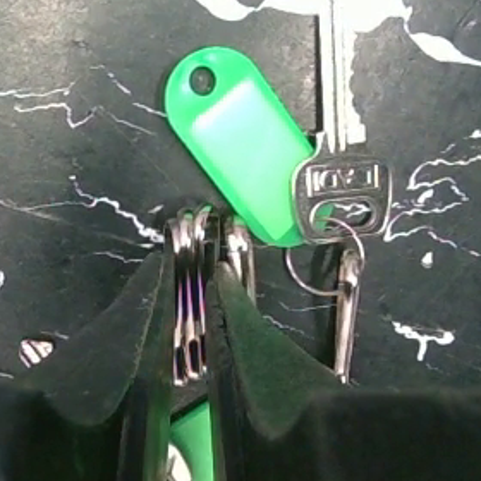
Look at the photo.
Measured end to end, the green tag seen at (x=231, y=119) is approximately 4 centimeters.
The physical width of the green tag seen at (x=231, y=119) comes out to 2 centimeters.
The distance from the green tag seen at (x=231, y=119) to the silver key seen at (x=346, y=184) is 3 centimeters.
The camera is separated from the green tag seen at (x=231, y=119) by 14 centimeters.
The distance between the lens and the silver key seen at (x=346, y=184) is 15 centimeters.
